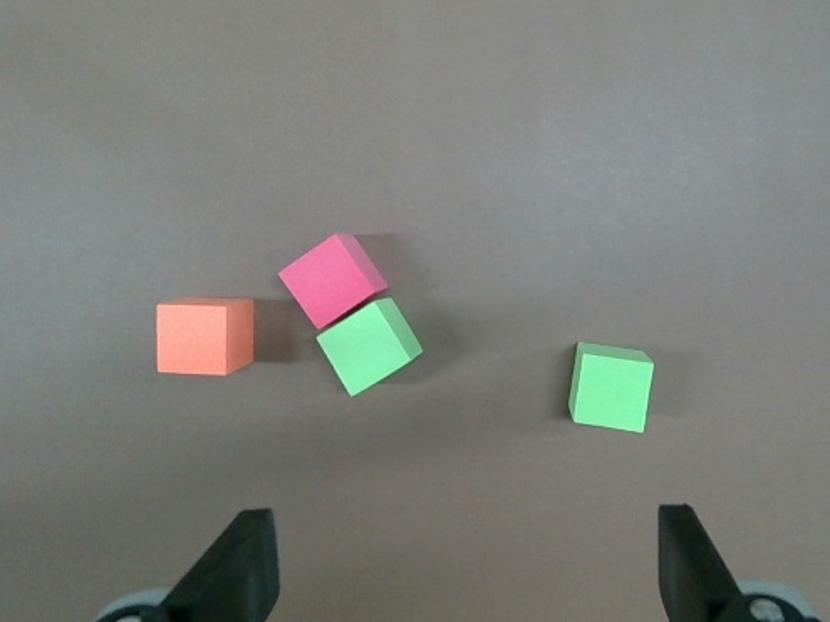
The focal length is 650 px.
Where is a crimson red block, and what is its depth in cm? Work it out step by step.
Location: (332, 279)
Endpoints: (299, 303), (368, 256)
Size in pixels = sqrt((368 - 299)**2 + (303 - 256)**2) = 83 px
Actual size ~ 7.0 cm
Distance from the camera = focal length * actual size / size in pixels = 650 * 7.0 / 83 = 54.8 cm
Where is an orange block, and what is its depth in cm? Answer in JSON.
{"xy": [205, 337], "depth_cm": 54.3}
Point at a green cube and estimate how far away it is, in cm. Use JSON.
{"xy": [369, 346], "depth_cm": 53.8}
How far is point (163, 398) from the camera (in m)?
0.610
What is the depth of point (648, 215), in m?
0.587
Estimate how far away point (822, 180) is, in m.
0.581
